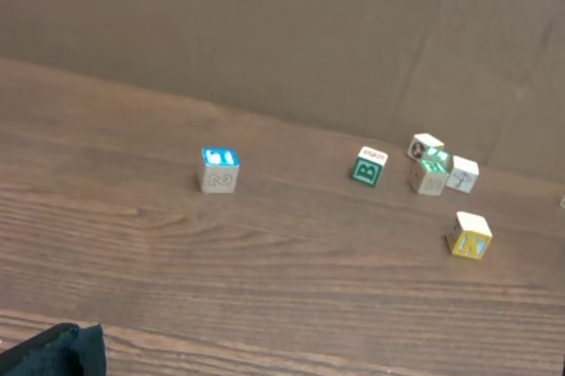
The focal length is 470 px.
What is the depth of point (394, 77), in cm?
59.8
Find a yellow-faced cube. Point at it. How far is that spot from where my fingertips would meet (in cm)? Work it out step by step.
Where the fingertips would meet: pixel (315, 352), depth: about 9.5 cm
Yellow-faced cube: pixel (469, 238), depth: about 43.6 cm
Forward = object depth - fingertip depth = 43.6 - 9.5 = 34.1 cm
Right of the fingertips: about 14.0 cm
Down from the fingertips: about 1.4 cm
Distance = sqrt(forward^2 + right^2 + down^2) = sqrt(34.1^2 + 14.0^2 + 1.4^2) = 36.9 cm
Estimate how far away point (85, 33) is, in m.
0.58
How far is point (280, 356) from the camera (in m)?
0.30
